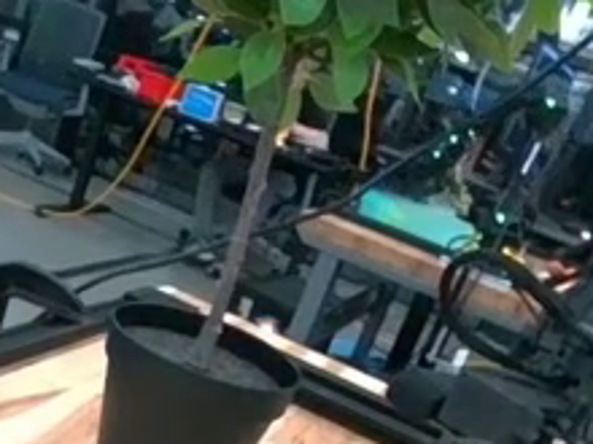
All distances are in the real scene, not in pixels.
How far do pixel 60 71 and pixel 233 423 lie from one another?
5.24 metres

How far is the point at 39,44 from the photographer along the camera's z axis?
5.42 metres

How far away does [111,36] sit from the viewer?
534.2 centimetres

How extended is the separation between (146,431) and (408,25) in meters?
0.26

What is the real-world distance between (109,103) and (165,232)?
85.5cm

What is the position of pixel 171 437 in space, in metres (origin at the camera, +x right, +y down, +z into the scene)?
(-0.072, 0.124, 0.493)

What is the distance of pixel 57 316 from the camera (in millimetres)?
733

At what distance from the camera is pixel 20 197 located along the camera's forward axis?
5168 millimetres

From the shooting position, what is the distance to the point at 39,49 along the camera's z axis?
17.810 feet

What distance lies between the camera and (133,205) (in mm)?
5515

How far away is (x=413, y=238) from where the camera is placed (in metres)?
2.42

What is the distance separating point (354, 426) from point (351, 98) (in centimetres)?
43.3

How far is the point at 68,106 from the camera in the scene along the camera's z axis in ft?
17.83

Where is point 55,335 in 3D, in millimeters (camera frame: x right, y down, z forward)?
(-201, 93, 706)

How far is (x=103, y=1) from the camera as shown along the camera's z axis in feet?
17.18

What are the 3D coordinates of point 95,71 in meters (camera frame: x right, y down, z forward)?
(-1.183, -0.886, 5.138)
